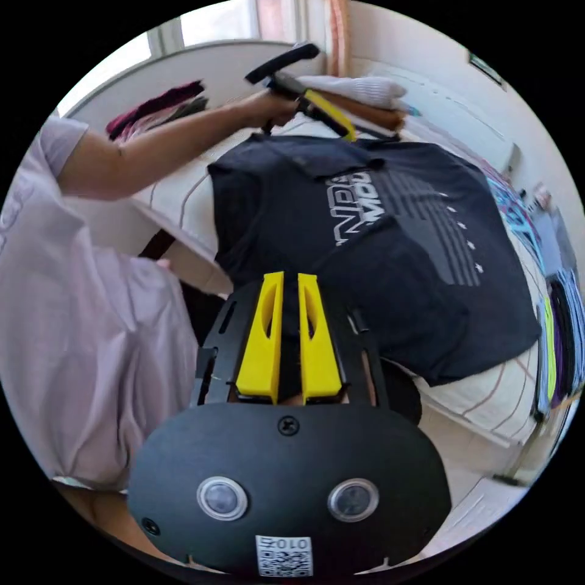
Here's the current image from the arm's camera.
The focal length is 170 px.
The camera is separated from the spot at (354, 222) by twenty-three centimetres.
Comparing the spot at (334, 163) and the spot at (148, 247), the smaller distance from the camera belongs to the spot at (334, 163).
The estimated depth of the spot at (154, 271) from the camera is twenty centimetres.
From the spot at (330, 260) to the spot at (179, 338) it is twenty-two centimetres.
